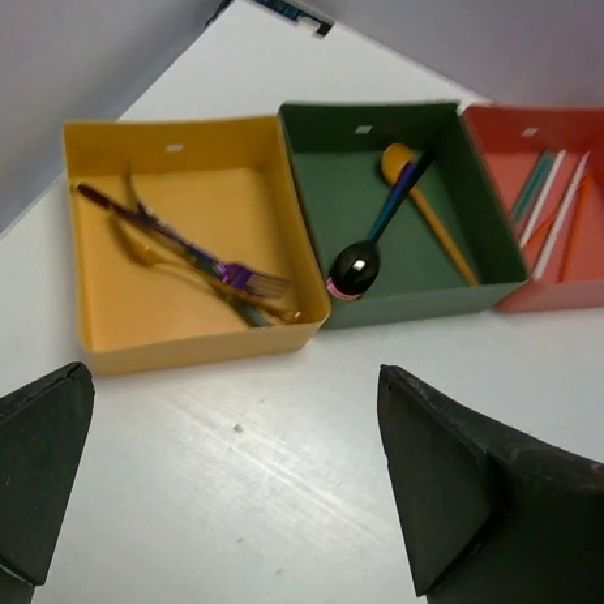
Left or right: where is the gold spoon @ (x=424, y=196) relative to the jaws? Pretty sure it's right.
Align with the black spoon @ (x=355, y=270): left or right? right
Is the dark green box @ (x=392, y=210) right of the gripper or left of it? That's right.
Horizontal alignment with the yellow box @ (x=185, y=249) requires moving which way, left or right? Should be left.
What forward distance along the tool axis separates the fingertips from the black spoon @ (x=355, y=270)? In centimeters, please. It's 23.3 cm.
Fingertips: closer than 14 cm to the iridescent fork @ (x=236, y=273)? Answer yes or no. No
